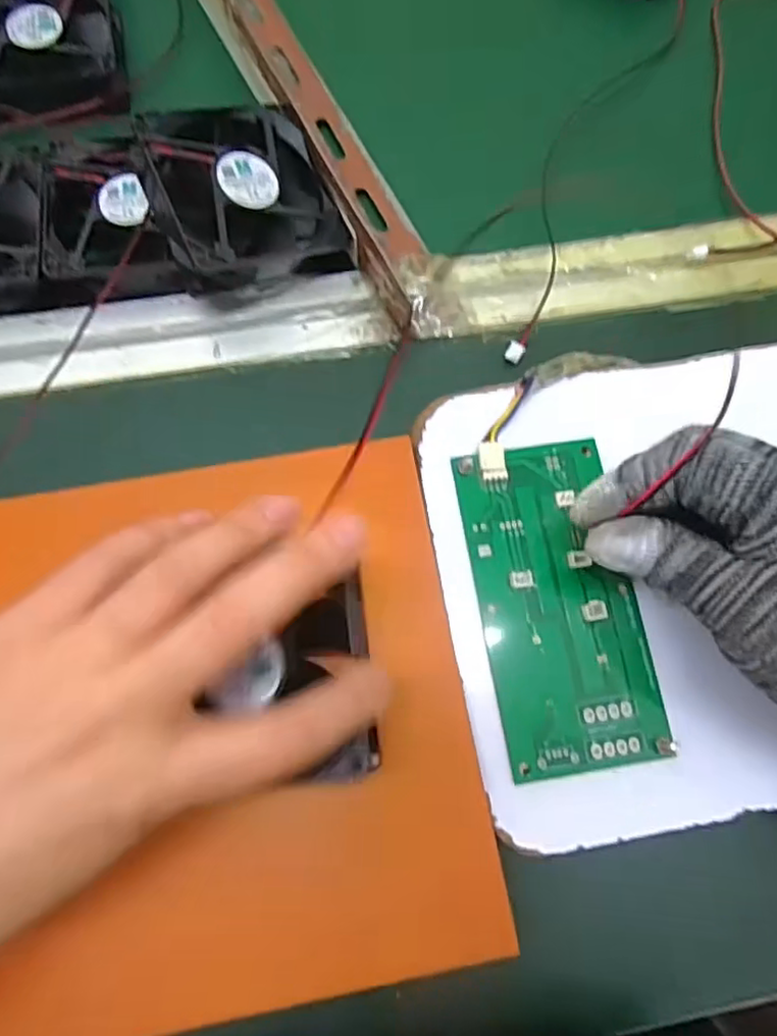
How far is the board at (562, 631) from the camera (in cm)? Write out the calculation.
Edges: (525, 447), (592, 772)
Physical span ≈ 13.7 cm
Span in the image = √((592 - 525)² + (772 - 447)²) = 332 px
Focal length ≈ 660 px
Distance = focal length · physical span / span in the image = 660 · 13.7 / 332 = 27.2 cm
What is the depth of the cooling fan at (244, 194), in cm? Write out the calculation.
Edges: (204, 108), (266, 297)
Physical span ≈ 9.5 cm
Span in the image = √((266 - 204)² + (297 - 108)²) = 199 px
Distance = focal length · physical span / span in the image = 660 · 9.5 / 199 = 31.5 cm
